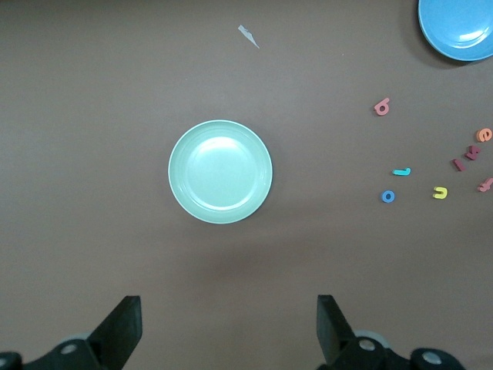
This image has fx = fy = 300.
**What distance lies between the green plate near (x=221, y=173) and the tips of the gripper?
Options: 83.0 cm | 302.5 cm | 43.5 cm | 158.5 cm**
43.5 cm

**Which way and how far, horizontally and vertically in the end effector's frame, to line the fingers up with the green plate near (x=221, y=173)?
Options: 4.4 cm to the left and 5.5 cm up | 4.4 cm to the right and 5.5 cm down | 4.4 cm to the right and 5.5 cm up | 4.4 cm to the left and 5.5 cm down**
4.4 cm to the left and 5.5 cm up

